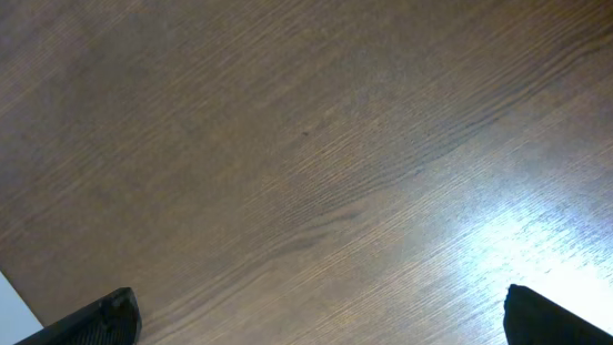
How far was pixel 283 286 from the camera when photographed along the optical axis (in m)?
0.36

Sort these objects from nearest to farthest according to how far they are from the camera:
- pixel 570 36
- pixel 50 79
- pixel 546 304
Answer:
pixel 546 304 → pixel 570 36 → pixel 50 79

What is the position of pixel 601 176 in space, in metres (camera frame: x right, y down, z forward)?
(0.280, 0.004, 0.334)

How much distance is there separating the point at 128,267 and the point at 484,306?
0.36 meters

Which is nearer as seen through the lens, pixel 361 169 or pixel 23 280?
pixel 361 169

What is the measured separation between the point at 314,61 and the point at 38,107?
0.885 ft

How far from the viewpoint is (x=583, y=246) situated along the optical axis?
0.34 m

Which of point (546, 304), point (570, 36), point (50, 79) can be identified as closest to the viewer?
point (546, 304)

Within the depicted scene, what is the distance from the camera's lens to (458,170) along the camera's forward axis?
338 mm

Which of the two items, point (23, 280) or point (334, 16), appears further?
point (23, 280)

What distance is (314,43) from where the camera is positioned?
0.33m

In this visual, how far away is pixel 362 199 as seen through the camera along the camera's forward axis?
0.34m

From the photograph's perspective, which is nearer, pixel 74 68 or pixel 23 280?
pixel 74 68

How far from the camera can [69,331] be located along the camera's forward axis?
70 millimetres

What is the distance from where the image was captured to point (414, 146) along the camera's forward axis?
0.34 m

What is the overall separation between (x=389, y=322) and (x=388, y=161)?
161mm

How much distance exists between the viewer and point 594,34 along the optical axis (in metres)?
0.32

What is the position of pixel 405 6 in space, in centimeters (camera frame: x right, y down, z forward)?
(9.1, -15.2, 32.6)

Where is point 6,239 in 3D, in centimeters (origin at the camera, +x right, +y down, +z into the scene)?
(-30.2, 6.7, 36.3)

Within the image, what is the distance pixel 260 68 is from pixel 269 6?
2.23 inches

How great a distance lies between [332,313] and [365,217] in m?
0.10

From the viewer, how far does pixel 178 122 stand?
0.34 m

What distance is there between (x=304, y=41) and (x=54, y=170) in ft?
0.90
